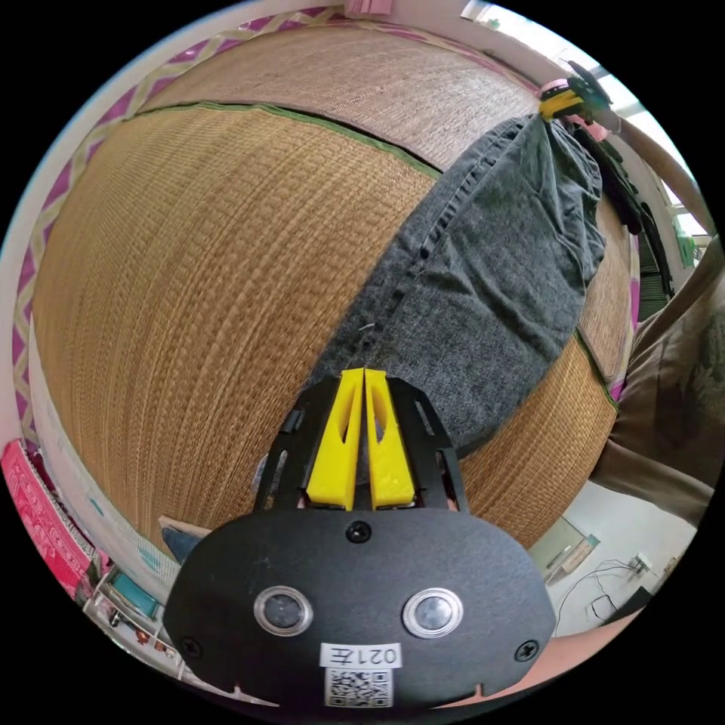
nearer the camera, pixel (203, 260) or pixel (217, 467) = pixel (203, 260)
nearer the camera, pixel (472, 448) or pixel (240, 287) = pixel (240, 287)
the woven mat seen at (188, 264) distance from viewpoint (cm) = 24.9
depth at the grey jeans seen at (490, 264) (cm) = 28.0
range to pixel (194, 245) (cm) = 24.4
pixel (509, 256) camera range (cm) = 28.1
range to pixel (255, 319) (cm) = 27.3
